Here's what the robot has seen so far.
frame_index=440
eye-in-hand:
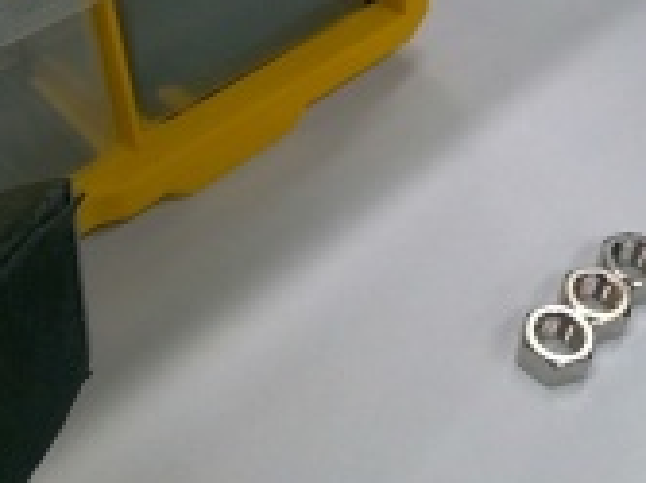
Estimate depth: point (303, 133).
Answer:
31.7 cm
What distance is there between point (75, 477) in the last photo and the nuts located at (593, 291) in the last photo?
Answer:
16.4 cm
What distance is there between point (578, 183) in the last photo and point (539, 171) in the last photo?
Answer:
1.4 cm
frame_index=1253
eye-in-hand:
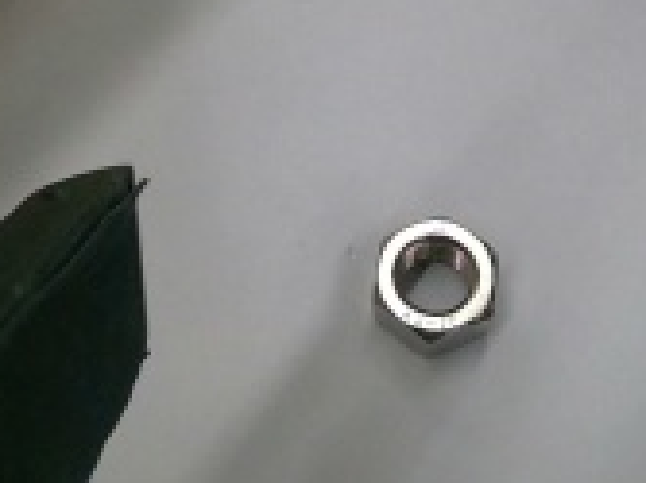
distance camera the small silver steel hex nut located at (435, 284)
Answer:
15.5 cm
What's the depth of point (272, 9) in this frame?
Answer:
18.1 cm
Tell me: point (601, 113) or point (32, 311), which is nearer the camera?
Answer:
point (32, 311)
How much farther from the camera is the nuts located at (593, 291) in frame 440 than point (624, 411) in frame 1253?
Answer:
12.4 cm
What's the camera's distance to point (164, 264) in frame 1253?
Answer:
16.0 cm
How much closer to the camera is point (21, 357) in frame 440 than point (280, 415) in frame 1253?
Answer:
6.6 cm
